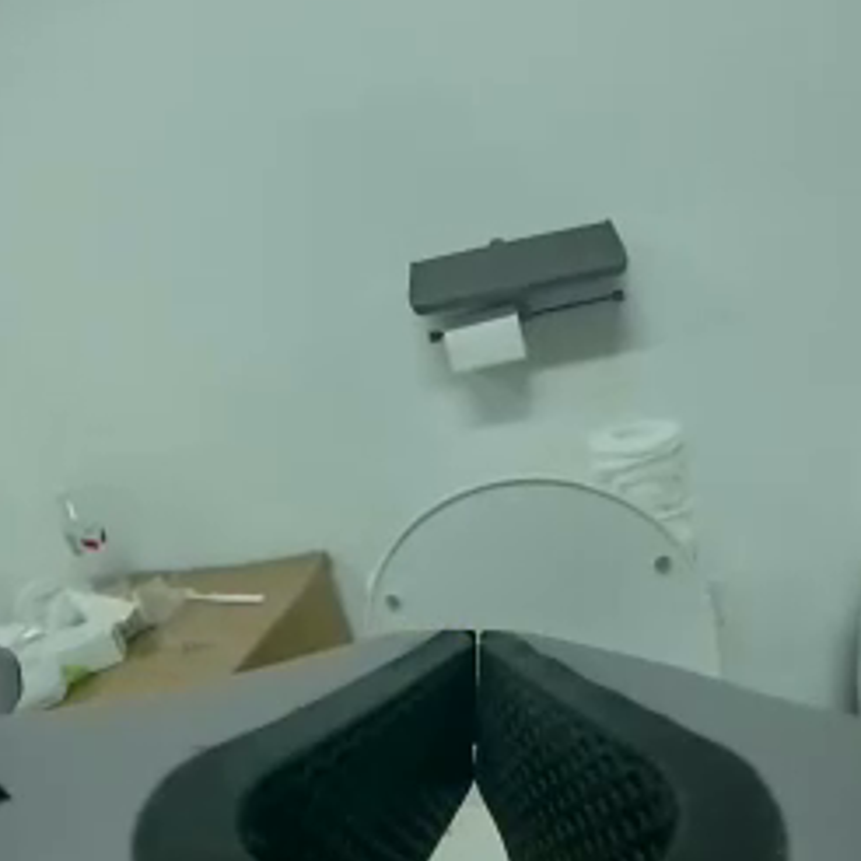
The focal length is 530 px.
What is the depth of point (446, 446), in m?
0.80
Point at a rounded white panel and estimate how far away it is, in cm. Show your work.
Pixel: (551, 561)
Edge pixels: (395, 544), (704, 586)
Size in pixels = √((704 - 395)² + (586 - 544)²) = 312 px
True size ≈ 31.1 cm
Depth = focal length × true size / size in pixels = 530 × 31.1 / 312 = 52.8 cm
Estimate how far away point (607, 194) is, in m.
0.71
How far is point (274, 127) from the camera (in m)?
0.75
